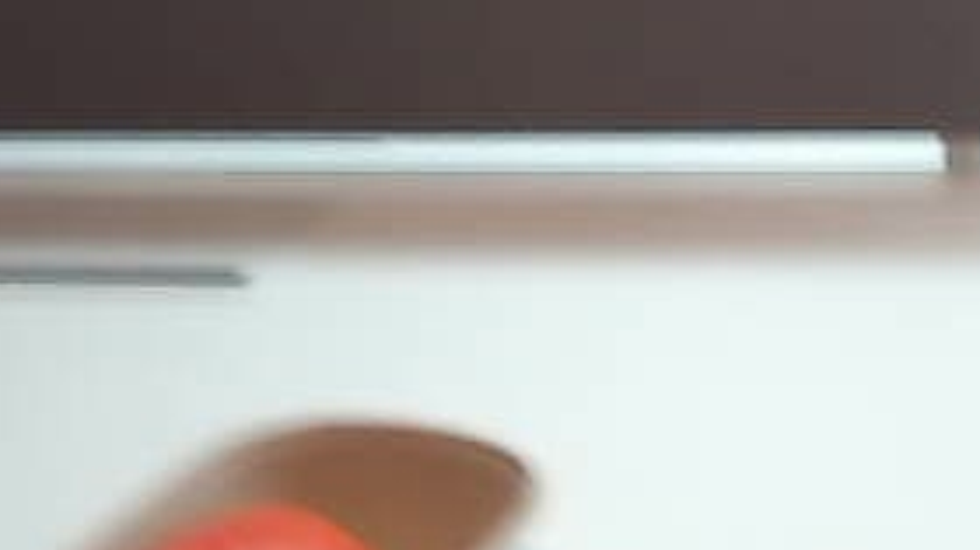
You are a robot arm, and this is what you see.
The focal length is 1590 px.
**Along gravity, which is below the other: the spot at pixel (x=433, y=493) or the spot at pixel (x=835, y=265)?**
spot at pixel (x=835, y=265)

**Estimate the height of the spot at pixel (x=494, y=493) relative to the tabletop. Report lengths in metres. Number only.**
0.037

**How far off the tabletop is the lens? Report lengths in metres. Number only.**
0.284

